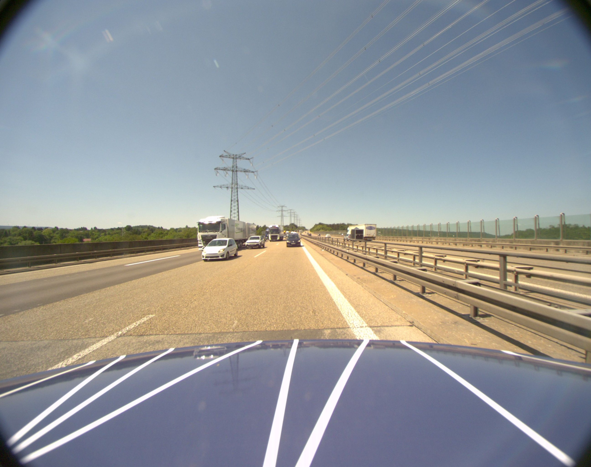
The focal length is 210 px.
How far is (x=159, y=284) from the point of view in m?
7.77

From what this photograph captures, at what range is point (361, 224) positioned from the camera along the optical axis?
49.7 m

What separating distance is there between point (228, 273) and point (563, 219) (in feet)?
96.6

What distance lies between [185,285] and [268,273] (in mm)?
3228

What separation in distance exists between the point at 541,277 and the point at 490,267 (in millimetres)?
1227

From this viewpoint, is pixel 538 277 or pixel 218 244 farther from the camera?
pixel 218 244

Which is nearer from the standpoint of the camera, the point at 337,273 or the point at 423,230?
the point at 337,273

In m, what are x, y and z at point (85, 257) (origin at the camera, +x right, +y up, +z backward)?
(-15.27, -1.53, -15.00)

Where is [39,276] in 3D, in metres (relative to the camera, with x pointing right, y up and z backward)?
(-12.89, -2.04, -10.40)

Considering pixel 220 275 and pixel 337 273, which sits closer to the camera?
pixel 337 273

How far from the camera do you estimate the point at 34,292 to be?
715cm

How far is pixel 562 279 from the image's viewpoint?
13.8 ft

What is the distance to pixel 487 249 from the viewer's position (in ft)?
79.6

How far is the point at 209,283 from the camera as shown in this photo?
301 inches

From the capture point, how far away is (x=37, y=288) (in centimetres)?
787

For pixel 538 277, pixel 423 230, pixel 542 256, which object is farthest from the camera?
pixel 423 230

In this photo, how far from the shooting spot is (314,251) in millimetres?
18113

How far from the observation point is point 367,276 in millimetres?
7413

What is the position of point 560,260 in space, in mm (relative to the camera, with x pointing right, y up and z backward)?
(17611, -1668, -13875)

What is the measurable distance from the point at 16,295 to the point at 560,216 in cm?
3579

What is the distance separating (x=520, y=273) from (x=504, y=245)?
1010 inches

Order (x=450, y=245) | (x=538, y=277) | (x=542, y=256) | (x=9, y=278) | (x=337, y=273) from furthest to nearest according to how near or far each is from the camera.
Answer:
(x=450, y=245)
(x=542, y=256)
(x=9, y=278)
(x=337, y=273)
(x=538, y=277)

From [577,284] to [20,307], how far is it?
42.2 feet
